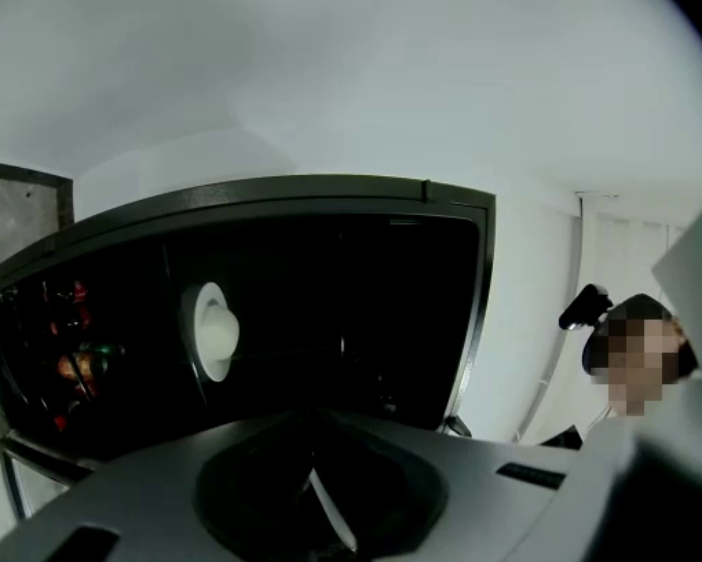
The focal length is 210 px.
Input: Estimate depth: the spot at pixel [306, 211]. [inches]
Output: 6.4 in
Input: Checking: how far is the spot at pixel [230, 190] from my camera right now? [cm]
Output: 14.4 cm
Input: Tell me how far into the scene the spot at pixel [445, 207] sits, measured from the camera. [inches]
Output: 7.9 in
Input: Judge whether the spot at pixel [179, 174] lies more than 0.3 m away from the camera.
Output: yep
